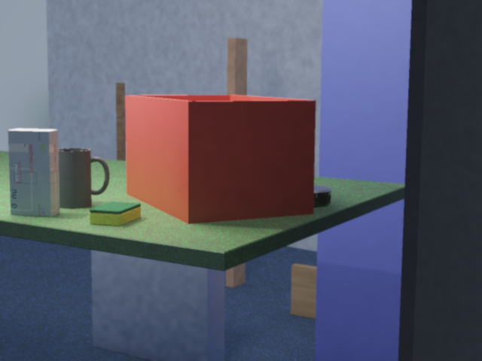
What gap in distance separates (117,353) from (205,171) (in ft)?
6.219

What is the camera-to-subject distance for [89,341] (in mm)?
3225

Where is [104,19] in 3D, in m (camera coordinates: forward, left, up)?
(6.002, 1.066, 1.259)

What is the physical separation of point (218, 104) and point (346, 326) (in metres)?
1.556

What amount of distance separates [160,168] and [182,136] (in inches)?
5.64

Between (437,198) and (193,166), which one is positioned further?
(193,166)

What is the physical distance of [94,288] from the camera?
311.3 centimetres

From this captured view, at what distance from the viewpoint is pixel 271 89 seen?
197.18 inches

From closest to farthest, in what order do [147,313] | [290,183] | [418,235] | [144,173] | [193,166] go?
[418,235] < [193,166] < [290,183] < [144,173] < [147,313]

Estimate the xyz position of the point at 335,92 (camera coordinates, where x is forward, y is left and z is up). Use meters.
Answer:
(2.651, -0.325, 0.302)

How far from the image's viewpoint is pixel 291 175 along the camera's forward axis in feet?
4.796

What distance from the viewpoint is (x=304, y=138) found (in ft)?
4.803

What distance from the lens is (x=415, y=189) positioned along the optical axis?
99.2 cm

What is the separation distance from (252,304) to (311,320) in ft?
1.170

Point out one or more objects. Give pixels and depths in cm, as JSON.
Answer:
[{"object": "sponge", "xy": [114, 213], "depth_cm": 135.4}]

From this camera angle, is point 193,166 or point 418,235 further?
point 193,166

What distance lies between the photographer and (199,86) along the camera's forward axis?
5416 mm

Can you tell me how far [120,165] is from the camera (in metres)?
2.272
